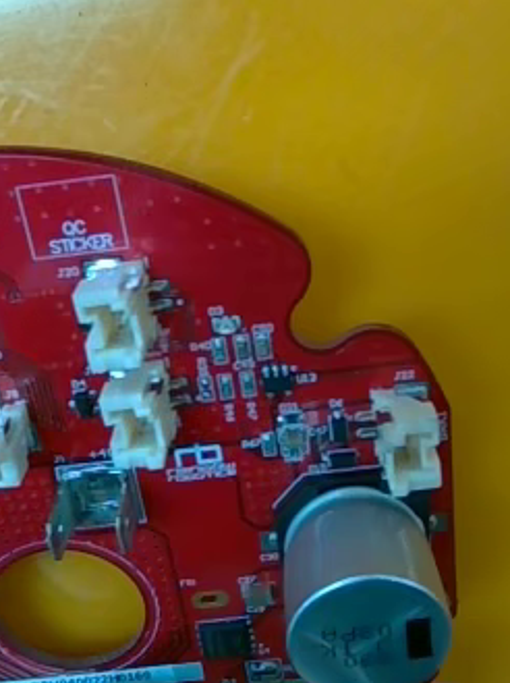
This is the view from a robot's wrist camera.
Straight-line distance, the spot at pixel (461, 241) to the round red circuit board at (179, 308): 1.3 in.
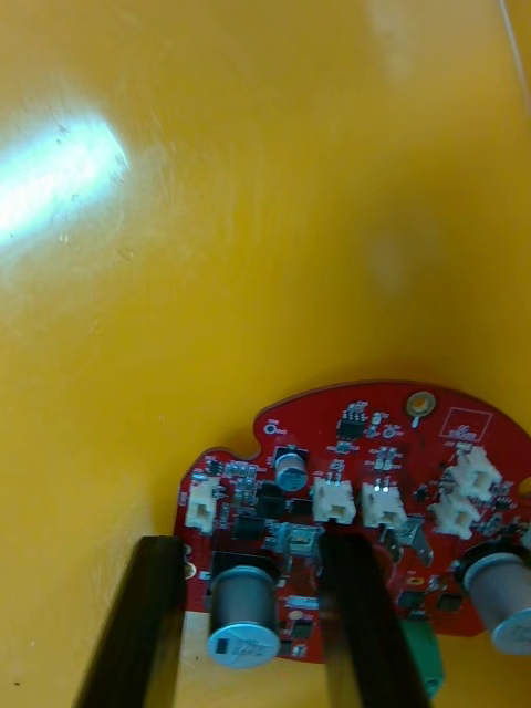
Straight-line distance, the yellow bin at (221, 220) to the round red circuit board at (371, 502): 2.7 in.
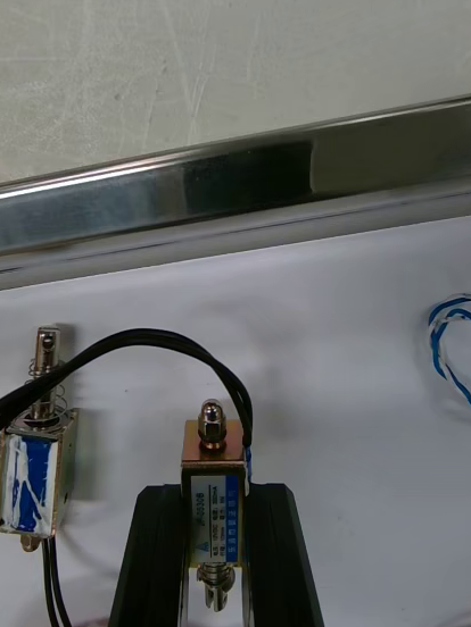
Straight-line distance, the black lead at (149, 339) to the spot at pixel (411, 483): 3.1 in.
